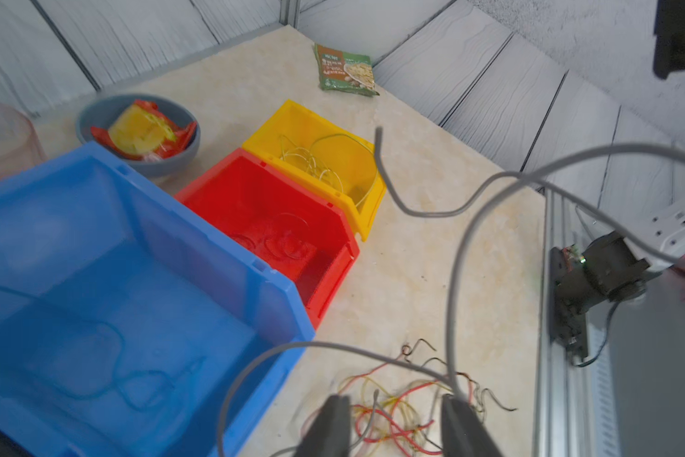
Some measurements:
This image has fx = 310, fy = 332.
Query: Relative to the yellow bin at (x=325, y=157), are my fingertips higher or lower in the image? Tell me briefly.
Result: In the image, the fingertips appear lower than the yellow bin at (x=325, y=157).
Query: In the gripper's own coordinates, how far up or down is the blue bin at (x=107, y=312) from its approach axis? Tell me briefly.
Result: Move 4.1 inches down.
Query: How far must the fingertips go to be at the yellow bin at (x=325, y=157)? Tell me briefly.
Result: Close to 16.2 inches.
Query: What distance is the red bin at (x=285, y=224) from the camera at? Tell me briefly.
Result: Roughly 15.6 inches from the viewpoint.
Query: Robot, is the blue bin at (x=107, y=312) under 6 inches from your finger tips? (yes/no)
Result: no
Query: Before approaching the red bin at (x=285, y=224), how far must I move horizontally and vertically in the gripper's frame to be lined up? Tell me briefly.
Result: Go 5.1 inches left and 3.4 inches down.
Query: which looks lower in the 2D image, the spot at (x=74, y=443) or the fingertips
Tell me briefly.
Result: The spot at (x=74, y=443) is lower in the 2D image.
